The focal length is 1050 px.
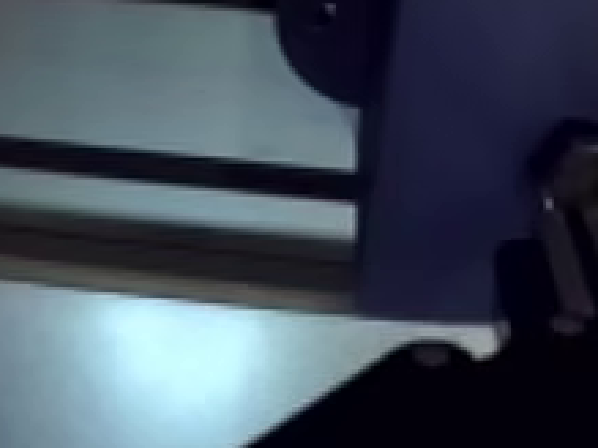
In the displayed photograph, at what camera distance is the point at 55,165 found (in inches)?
10.77

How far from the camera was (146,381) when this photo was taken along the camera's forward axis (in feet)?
0.955

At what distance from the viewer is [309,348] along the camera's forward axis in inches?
11.14

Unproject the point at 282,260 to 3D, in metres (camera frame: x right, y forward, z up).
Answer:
(-0.004, 0.282, -0.010)

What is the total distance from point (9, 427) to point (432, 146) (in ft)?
0.596

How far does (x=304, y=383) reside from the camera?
29.0 cm

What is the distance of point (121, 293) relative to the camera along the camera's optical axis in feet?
0.906

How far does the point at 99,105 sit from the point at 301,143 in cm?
5.2

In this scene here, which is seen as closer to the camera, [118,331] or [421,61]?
[421,61]

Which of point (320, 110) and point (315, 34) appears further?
point (320, 110)

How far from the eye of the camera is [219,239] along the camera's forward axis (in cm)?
28.1

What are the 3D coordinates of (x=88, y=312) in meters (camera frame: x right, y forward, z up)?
(-0.057, 0.280, -0.024)

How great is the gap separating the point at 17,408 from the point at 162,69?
11.5 centimetres

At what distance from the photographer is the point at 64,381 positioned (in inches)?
11.53

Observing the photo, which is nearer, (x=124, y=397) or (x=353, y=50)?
(x=353, y=50)

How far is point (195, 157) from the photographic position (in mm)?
266

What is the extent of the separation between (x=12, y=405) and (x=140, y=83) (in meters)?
0.108

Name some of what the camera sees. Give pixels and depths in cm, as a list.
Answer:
- bench (107,424): 30.1 cm
- blue block (490,12): 16.9 cm
